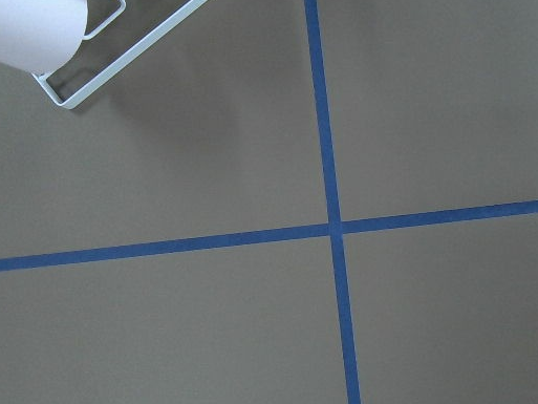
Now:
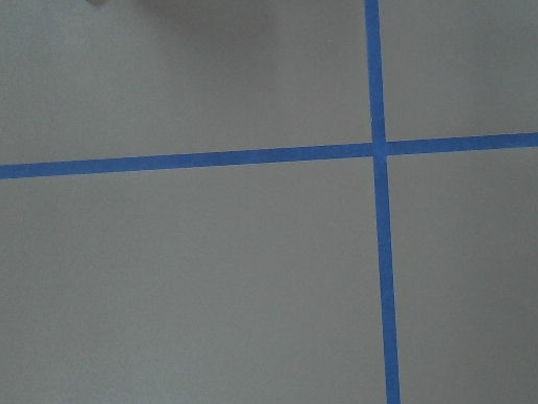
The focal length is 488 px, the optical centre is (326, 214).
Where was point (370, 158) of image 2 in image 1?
[328, 237]
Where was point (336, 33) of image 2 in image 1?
[291, 128]
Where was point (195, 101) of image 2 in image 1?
[169, 194]
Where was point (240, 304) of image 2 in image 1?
[217, 375]
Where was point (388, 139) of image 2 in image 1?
[342, 219]
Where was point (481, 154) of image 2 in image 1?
[427, 229]
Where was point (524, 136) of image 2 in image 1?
[464, 211]
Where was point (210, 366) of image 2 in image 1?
out of view
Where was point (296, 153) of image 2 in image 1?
[261, 236]
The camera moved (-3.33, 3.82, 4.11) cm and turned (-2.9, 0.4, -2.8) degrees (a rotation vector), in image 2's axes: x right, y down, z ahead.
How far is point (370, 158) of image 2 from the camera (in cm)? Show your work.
Same point in image 1: (328, 237)
Lens distortion: small
Corrected for the turn = (328, 237) rotated by (2.9, -0.4, 2.8) degrees = (324, 212)
Shift in y = 212 − 158 = 54 px
Pixels from centre = 212 − 214 = -2 px
Depth = (focal length × move down − pixels from centre × move ahead) / shift = (488 × 3.82 − (-2) × 4.11) / 54 = (1864.16 − (-8.22)) / 54 = 1872.38 / 54 = 34.7 cm
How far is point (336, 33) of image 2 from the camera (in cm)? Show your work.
Same point in image 1: (291, 128)
Lens distortion: small
Corrected for the turn = (291, 128) rotated by (2.9, -0.4, 2.8) degrees = (292, 101)
Shift in y = 101 − 33 = 68 px
Pixels from centre = 101 − 214 = -113 px
Depth = (focal length × move down − pixels from centre × move ahead) / shift = (488 × 3.82 − (-113) × 4.11) / 68 = (1864.16 − (-464.43)) / 68 = 2328.59 / 68 = 34.2 cm
